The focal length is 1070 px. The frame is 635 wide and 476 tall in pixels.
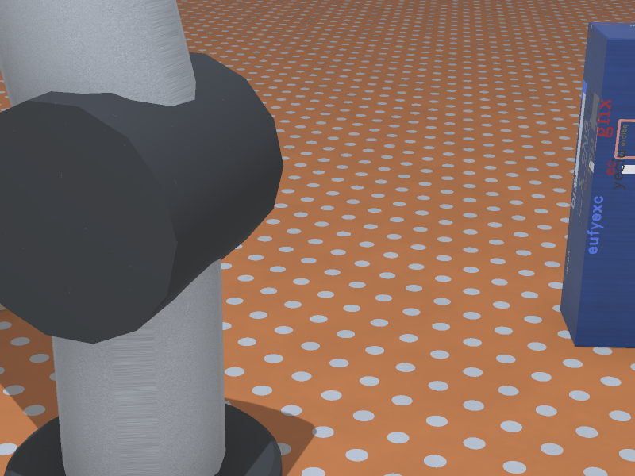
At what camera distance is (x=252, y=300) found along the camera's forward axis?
82.8 centimetres

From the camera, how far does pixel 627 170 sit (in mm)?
710

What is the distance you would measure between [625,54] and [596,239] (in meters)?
0.127

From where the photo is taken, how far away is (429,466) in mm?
613

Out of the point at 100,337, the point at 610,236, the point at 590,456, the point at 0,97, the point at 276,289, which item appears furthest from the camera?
the point at 0,97

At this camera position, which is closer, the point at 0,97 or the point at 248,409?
the point at 248,409

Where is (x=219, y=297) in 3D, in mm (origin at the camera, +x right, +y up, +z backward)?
(-48, -29, -523)

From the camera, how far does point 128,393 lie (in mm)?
497

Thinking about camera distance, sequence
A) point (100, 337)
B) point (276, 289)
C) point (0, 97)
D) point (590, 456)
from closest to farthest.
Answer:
1. point (100, 337)
2. point (590, 456)
3. point (276, 289)
4. point (0, 97)

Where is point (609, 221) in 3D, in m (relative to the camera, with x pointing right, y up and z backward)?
(0.197, 0.011, -0.723)

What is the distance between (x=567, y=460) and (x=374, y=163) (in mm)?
596

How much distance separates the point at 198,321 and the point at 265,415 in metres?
0.179

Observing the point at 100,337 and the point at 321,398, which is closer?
the point at 100,337

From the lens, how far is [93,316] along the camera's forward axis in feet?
1.519

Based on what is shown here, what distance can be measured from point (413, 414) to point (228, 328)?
0.569 feet

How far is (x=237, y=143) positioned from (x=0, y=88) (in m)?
1.085

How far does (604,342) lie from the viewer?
75.5 cm

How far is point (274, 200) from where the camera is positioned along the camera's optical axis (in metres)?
0.545

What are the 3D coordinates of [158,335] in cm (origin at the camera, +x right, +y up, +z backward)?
(-7.3, -4.4, -49.0)

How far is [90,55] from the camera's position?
0.447 m

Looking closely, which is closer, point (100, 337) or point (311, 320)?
point (100, 337)

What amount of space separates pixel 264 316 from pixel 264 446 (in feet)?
0.782

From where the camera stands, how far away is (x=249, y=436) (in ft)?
1.889
